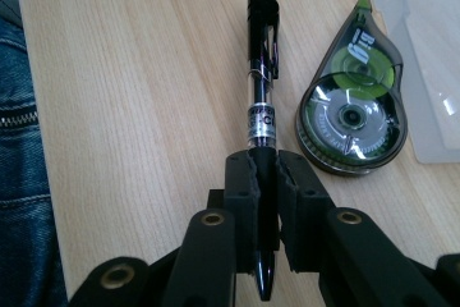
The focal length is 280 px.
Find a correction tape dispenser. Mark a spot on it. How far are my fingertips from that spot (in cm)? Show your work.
Where the fingertips would meet: pixel (261, 169), depth ≈ 11.2 cm
Correction tape dispenser: pixel (352, 125), depth ≈ 12.4 cm
Forward = object depth - fingertip depth = 12.4 - 11.2 = 1.2 cm
Right of the fingertips ≈ 4.1 cm
Down from the fingertips ≈ -1.9 cm
Distance = √(forward² + right² + down²) = √(1.2² + 4.1² + (-1.9)²) = 4.7 cm
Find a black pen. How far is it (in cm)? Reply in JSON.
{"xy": [265, 161], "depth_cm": 9.2}
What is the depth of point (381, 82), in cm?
13.0
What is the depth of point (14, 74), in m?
0.17
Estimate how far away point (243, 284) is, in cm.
10.3
